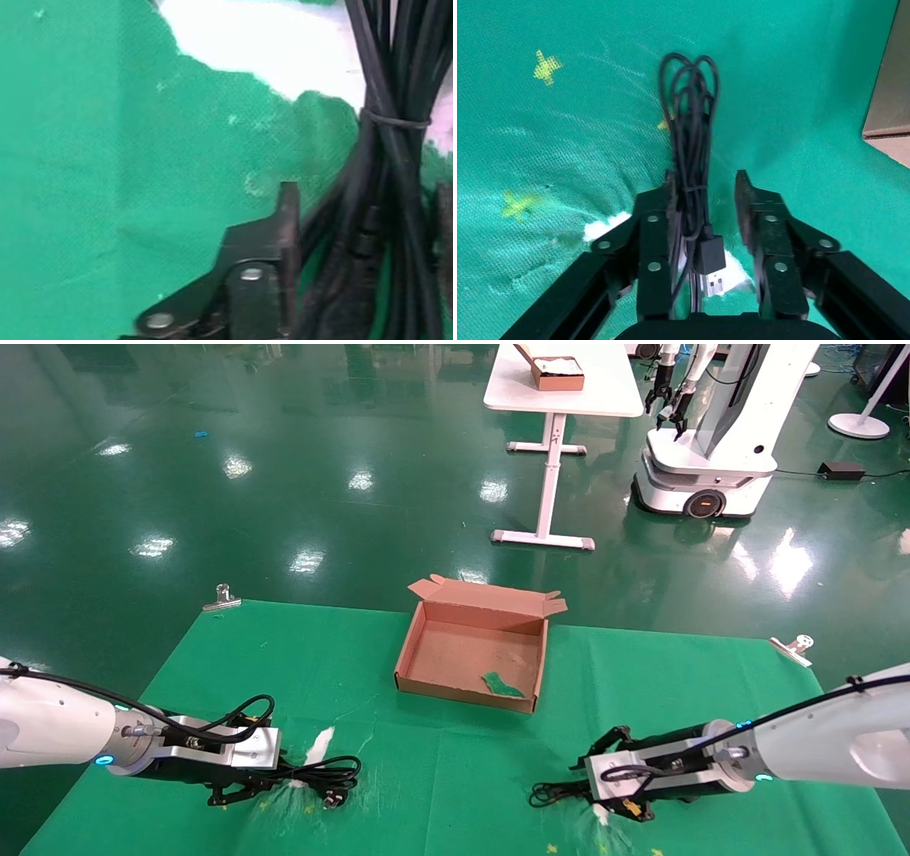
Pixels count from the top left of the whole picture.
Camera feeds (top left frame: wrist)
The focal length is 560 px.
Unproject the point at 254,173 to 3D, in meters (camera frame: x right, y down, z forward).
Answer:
(0.008, 0.001, 0.151)

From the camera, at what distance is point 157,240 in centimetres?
16.7

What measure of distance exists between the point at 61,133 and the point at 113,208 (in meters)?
0.027

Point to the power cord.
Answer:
[404,49]

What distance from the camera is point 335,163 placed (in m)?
0.143

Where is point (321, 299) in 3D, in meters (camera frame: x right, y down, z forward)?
(0.026, 0.035, 0.149)

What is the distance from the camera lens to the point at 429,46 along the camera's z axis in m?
0.121

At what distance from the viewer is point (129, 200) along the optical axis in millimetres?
169

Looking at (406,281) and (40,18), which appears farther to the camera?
(40,18)

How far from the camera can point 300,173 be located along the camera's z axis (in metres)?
0.146

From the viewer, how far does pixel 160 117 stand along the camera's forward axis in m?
0.160

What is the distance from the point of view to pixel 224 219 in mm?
157

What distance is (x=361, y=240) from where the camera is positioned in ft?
0.459

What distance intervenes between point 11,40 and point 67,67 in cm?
2.0

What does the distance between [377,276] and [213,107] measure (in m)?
0.063

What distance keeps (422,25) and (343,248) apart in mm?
59

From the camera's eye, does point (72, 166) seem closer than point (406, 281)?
No
